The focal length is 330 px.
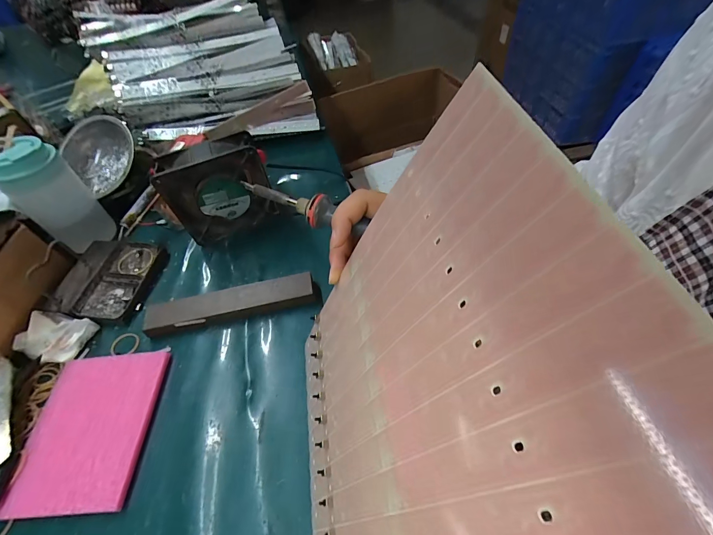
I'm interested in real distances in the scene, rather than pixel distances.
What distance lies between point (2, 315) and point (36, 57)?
121.3 cm

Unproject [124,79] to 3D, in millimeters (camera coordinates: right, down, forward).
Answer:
(-380, -308, 545)

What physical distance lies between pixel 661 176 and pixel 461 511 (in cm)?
23.1

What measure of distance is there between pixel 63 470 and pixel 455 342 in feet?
1.199

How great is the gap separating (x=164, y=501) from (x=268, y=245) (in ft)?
0.923

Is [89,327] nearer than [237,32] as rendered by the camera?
Yes

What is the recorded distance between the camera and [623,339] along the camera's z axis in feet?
0.273

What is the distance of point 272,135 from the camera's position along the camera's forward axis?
1.894 ft

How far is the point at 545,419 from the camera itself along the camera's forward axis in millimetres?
96

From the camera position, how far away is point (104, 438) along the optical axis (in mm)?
304

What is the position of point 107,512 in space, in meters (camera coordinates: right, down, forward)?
(-0.203, 0.200, 0.271)

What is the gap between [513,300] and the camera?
113 millimetres

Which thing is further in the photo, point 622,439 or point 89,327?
point 89,327

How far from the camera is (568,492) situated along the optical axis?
0.287 ft

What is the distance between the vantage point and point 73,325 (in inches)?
14.46

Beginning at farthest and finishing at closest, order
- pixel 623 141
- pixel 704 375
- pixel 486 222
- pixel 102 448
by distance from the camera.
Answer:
pixel 102 448
pixel 623 141
pixel 486 222
pixel 704 375

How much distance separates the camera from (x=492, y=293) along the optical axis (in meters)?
0.121

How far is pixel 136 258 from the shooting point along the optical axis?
1.460 feet

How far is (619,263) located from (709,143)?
0.582 ft

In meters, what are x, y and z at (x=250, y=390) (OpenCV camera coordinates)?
(-0.104, 0.122, 0.329)

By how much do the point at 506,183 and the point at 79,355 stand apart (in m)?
0.461

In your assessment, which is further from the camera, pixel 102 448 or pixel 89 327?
pixel 89 327

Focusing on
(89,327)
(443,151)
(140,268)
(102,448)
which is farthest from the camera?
(140,268)
